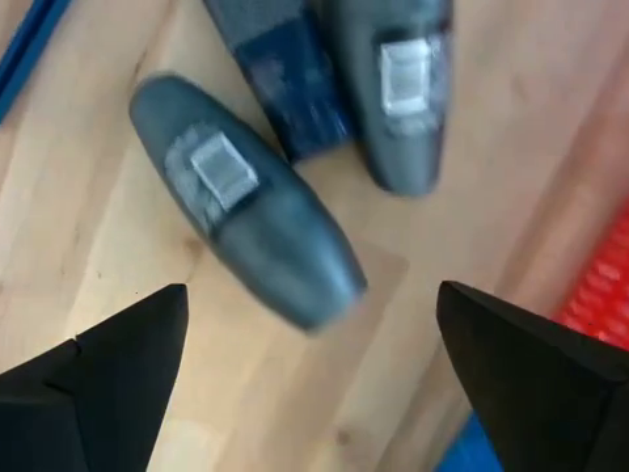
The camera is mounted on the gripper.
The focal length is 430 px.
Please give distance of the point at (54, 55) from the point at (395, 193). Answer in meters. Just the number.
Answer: 0.149
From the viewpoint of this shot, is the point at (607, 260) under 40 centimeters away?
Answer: yes
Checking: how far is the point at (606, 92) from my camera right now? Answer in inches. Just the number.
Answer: 7.6
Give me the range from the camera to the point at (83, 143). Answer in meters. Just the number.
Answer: 0.170
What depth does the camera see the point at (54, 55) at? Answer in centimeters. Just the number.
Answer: 16.2
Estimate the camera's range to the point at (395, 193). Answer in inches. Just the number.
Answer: 7.1
